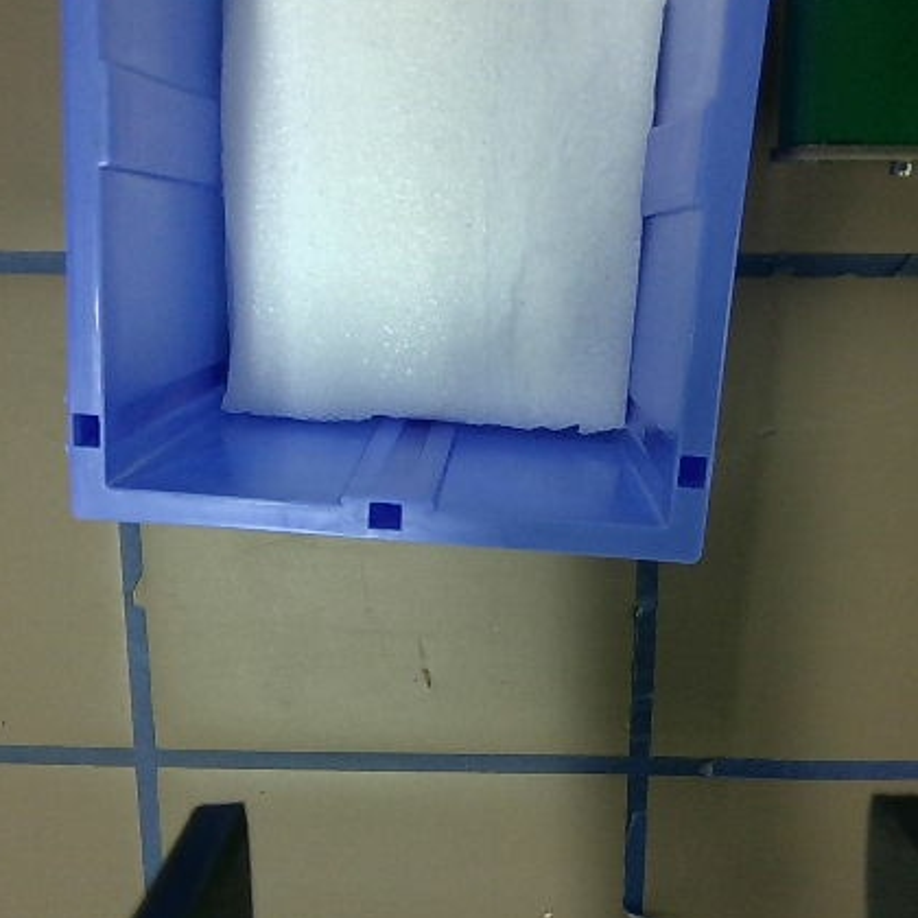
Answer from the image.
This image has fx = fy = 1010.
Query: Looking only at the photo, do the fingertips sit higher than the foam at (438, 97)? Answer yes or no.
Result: No.
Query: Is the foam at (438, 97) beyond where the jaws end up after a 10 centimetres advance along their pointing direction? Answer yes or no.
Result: yes
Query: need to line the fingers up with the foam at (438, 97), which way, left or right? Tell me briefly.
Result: To line up with the foam at (438, 97), the gripper must shift left.
